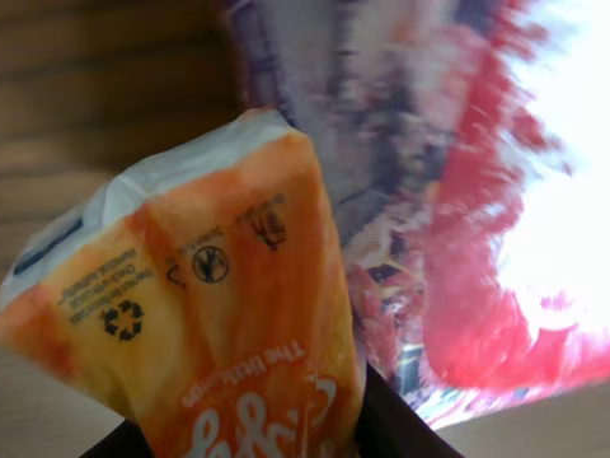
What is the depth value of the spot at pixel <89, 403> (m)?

It's about 0.145 metres away.

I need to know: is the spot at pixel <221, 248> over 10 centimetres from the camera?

Nope.

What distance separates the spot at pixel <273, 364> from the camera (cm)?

Estimated at 6.6 centimetres.

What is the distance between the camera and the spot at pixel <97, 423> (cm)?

Close to 14.8 centimetres.

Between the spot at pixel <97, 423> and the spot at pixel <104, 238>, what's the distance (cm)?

The distance is about 11.8 centimetres.

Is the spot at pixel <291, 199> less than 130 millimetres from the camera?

Yep.

